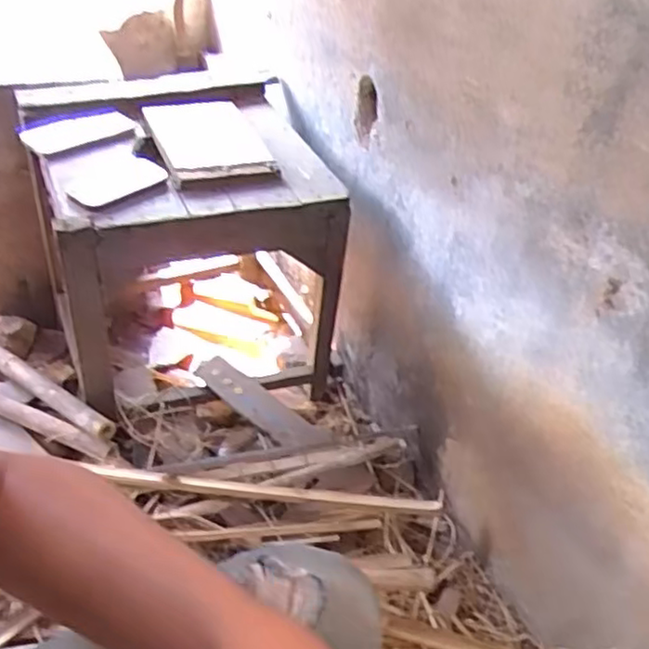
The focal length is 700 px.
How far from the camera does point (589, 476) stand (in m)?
0.80

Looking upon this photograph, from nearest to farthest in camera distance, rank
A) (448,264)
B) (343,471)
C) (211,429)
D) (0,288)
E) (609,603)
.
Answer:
(609,603), (448,264), (343,471), (211,429), (0,288)

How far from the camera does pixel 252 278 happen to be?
5.147ft

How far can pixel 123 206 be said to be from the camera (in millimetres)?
998

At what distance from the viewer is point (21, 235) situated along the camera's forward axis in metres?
1.38

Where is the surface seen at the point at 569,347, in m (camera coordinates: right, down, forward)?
(0.274, 0.026, 0.777)

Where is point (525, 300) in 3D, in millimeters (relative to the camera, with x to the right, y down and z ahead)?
(243, -29, 841)

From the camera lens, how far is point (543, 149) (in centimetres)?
74.8

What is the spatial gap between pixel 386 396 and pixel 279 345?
27.3cm

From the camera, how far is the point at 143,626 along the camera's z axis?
0.33 meters

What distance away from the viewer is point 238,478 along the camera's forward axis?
1095 mm

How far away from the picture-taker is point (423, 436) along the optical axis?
3.759 feet

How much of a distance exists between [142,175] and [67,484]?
77.4cm

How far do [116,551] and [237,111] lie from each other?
1.04 meters

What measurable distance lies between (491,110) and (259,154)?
0.49m

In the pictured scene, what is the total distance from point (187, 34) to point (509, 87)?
1152 mm

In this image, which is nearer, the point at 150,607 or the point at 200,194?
the point at 150,607

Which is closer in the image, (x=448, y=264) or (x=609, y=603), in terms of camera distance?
(x=609, y=603)

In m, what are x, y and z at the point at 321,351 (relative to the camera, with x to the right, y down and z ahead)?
(-0.005, 0.049, 1.258)

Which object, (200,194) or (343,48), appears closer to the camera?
(200,194)

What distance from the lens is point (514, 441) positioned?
3.039 feet

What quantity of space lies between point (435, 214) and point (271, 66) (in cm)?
63.3

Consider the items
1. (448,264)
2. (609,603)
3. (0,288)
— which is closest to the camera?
(609,603)
